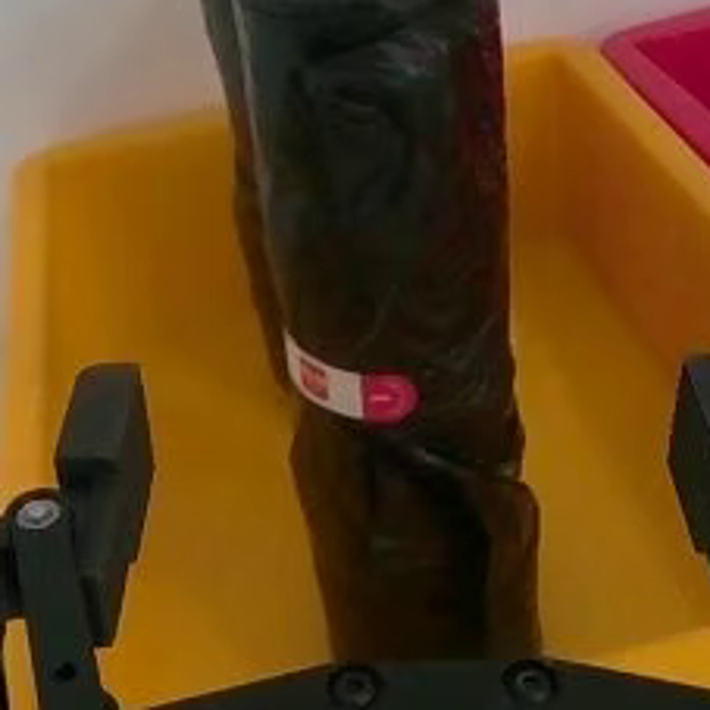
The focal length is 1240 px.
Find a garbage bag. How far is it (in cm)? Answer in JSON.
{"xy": [364, 10], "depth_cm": 17.9}
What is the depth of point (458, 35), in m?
0.186
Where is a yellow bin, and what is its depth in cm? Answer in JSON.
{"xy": [642, 267], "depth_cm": 34.5}
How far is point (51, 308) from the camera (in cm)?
31.0
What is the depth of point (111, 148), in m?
0.374
